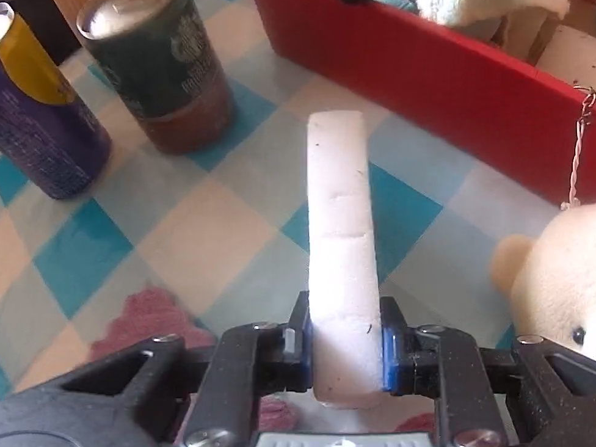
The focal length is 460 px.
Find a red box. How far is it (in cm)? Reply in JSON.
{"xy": [461, 93], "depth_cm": 18.6}
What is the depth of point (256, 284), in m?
0.200
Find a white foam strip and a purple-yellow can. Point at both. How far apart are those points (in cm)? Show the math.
White foam strip: pixel (341, 234), depth ≈ 12.7 cm
Purple-yellow can: pixel (19, 104), depth ≈ 17.3 cm
Offset across the image ≈ 16.2 cm
Depth offset = 17.3 − 12.7 = 4.6 cm
Straight-line distance = √(offset across the image² + depth offset²) = √(16.2² + 4.6²) = 16.8 cm
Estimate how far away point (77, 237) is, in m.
0.227
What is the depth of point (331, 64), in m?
0.240
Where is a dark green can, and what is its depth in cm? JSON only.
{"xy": [156, 63], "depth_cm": 18.3}
